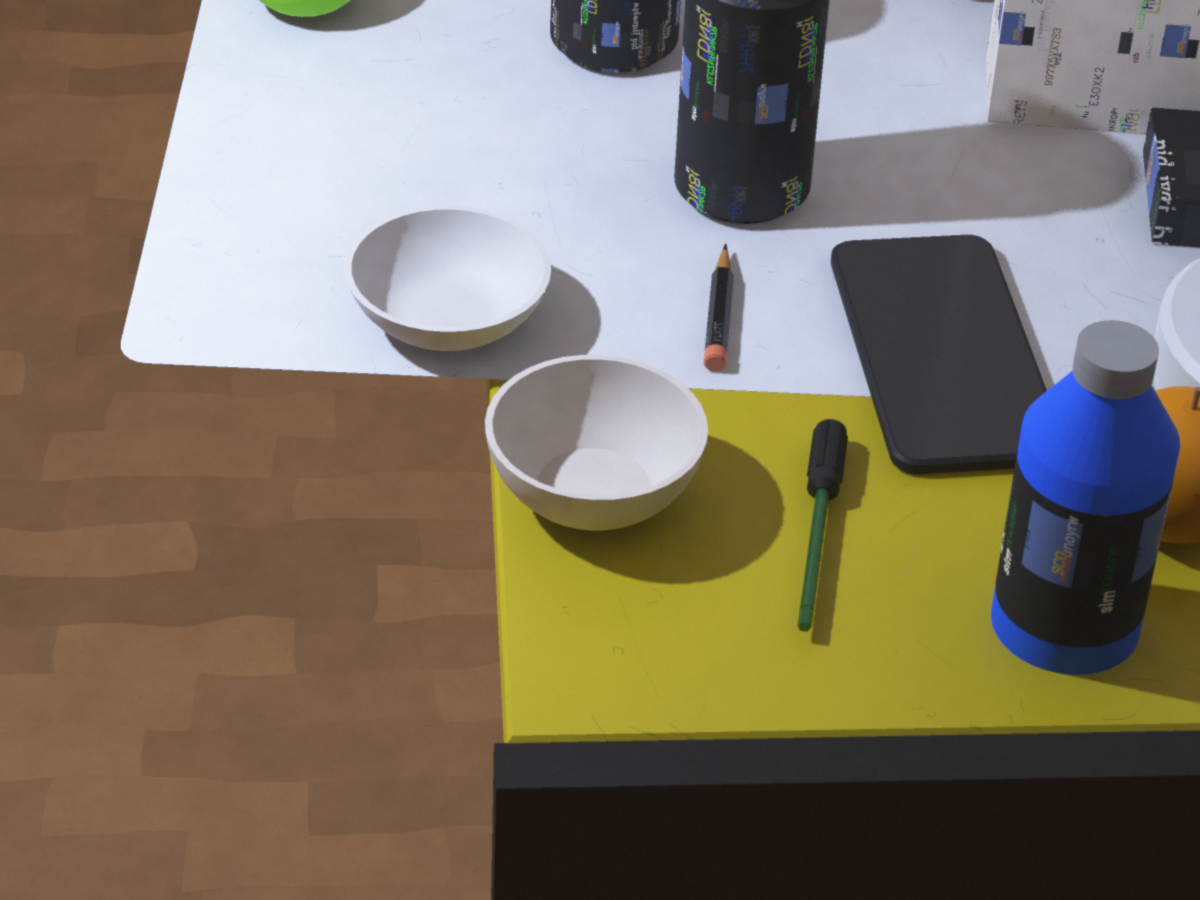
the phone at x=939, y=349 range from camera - 132cm
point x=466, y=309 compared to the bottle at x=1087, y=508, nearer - The bottle at x=1087, y=508
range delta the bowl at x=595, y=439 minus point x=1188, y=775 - 28cm
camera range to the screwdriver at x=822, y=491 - 124cm
